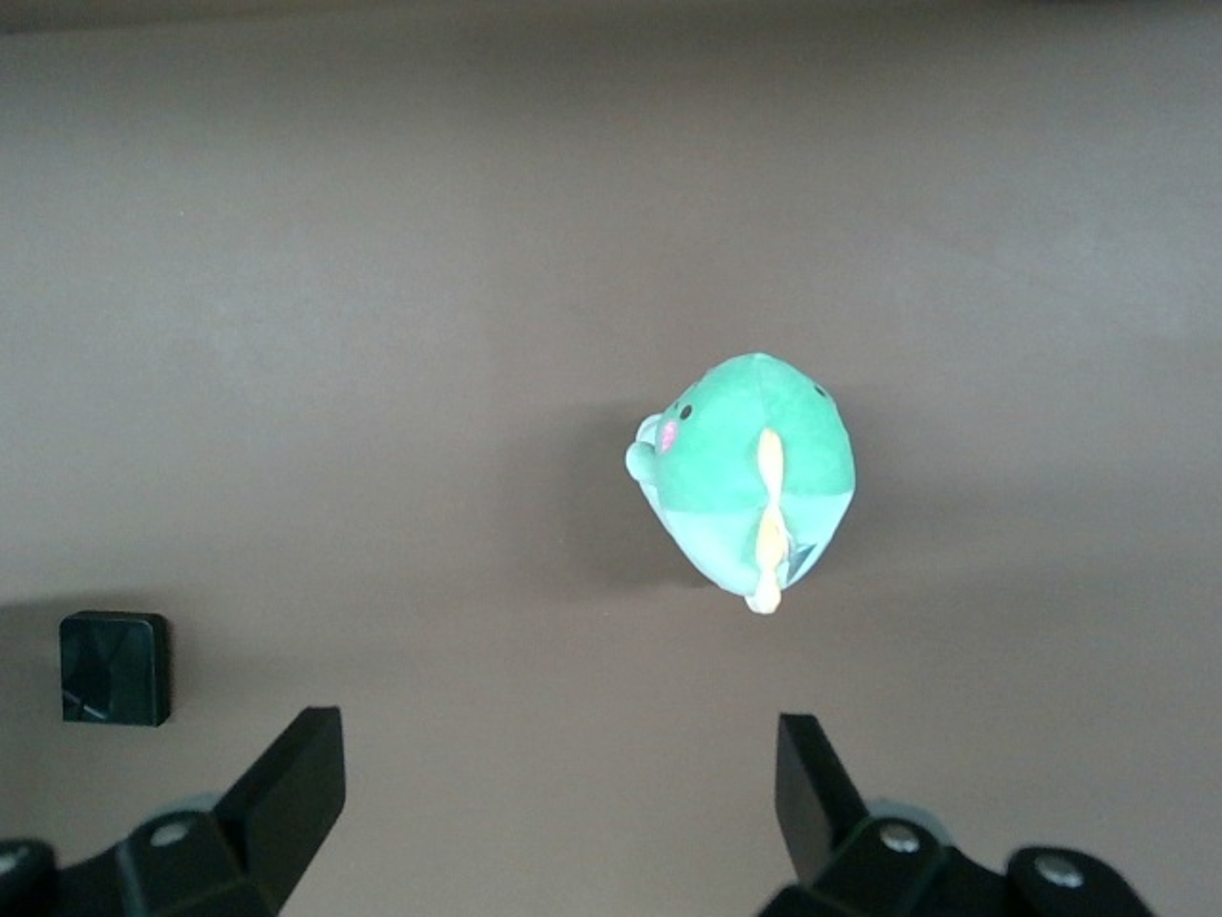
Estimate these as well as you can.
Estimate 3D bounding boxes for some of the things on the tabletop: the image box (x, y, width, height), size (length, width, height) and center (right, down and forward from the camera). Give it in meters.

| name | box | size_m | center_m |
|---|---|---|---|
| black square box | [59, 611, 111, 115] | [0.087, 0.079, 0.017] | [-0.373, 0.157, 0.558] |

